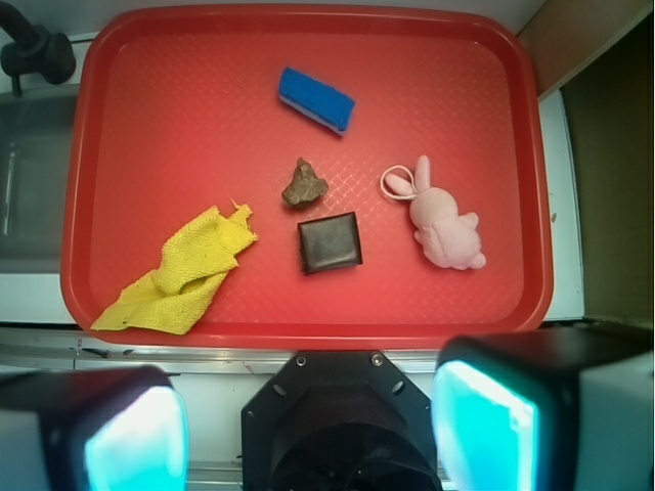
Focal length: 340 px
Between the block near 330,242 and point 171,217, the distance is 138 mm.
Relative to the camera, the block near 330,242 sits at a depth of 269 mm.
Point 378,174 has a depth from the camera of 297 mm.
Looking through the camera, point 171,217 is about 288 mm away.
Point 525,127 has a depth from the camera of 291 mm.
